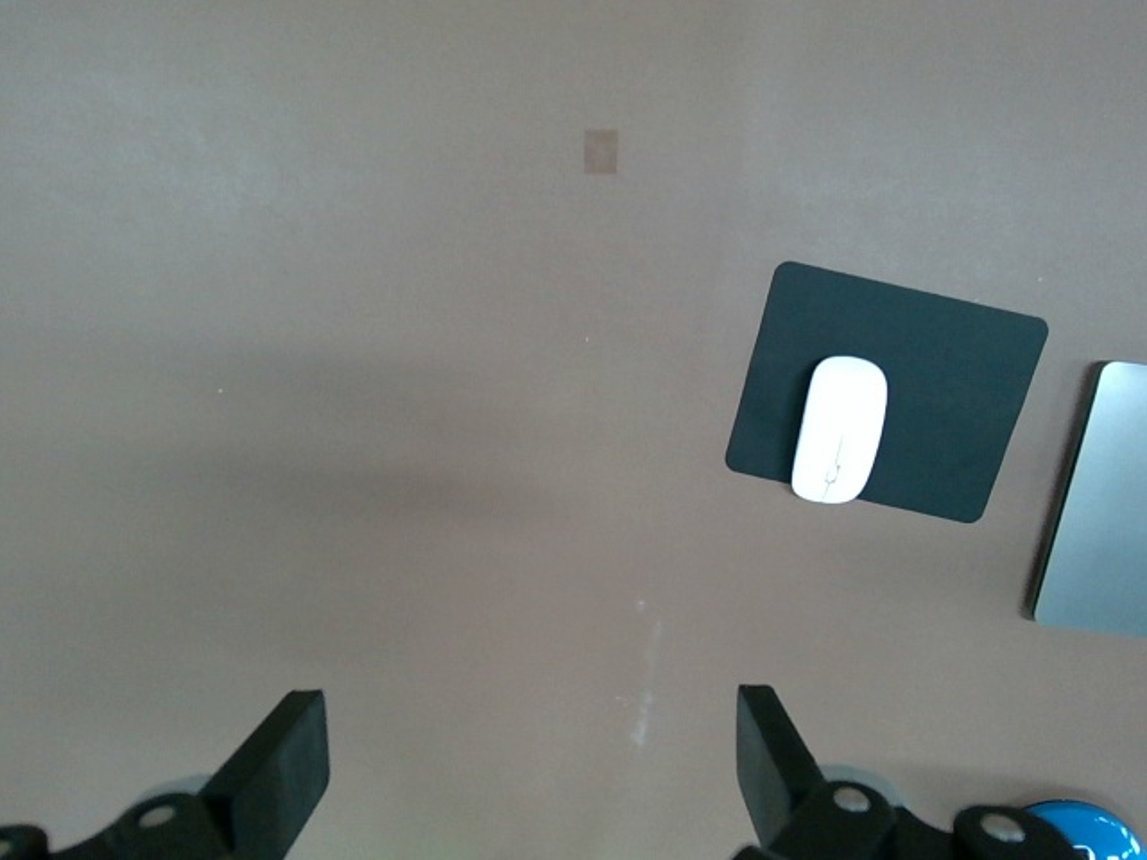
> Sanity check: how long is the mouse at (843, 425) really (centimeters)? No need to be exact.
11 centimetres
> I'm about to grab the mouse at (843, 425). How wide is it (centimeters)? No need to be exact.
6 centimetres
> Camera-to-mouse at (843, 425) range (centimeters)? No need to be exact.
51 centimetres
